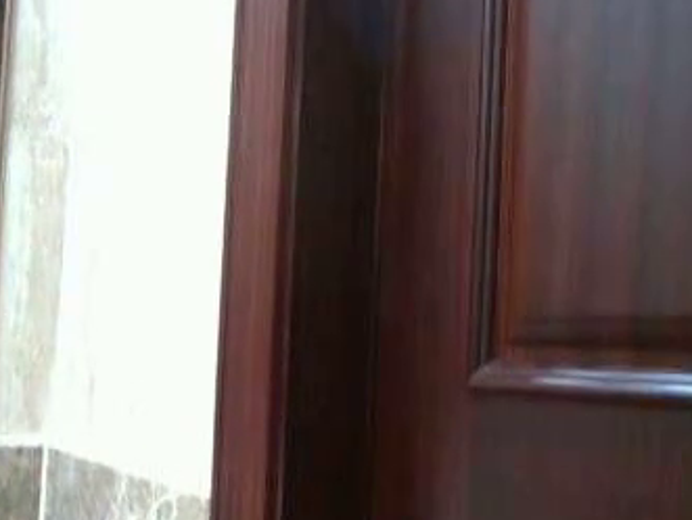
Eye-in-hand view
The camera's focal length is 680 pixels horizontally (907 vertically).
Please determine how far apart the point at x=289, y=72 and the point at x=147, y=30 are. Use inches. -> approx. 11.4 inches
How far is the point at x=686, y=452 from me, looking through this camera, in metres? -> approx. 0.407 metres
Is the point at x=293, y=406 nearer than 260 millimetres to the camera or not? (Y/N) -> N
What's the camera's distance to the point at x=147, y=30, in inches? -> approx. 32.6 inches
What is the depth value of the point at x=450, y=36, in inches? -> approx. 23.8 inches
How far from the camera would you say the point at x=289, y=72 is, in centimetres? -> approx. 60.5 centimetres
